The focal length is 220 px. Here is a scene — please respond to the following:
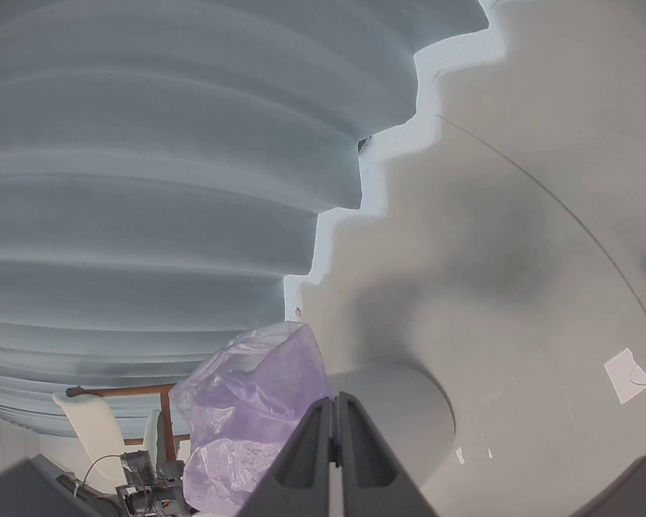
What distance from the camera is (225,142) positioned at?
264 millimetres

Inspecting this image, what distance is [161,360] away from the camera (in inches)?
22.97

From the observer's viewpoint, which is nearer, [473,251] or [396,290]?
[473,251]

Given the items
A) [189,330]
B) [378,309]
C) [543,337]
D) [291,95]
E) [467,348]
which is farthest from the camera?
[189,330]

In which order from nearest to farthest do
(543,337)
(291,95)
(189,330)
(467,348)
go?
(543,337)
(467,348)
(291,95)
(189,330)

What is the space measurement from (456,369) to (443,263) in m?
0.138

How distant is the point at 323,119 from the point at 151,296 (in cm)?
51.8

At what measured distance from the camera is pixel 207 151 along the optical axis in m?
0.254

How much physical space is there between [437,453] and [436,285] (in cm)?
21.6

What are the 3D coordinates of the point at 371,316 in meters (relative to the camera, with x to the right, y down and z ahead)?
(0.082, 0.097, 0.369)

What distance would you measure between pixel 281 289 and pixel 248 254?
0.211m

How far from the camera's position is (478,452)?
174mm

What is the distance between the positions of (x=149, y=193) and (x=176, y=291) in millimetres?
248

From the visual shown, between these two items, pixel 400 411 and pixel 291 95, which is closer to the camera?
pixel 400 411

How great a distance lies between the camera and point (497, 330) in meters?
0.198

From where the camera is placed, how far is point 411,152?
1.060ft

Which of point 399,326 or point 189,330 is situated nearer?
point 399,326

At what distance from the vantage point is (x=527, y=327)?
17.0 centimetres

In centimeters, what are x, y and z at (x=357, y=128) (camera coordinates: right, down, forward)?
(5.6, -22.3, 35.9)

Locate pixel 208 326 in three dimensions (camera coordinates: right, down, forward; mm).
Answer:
(-291, 164, 515)

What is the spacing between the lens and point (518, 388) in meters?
0.163

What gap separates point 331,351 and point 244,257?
0.265 meters

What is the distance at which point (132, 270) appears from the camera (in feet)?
1.441
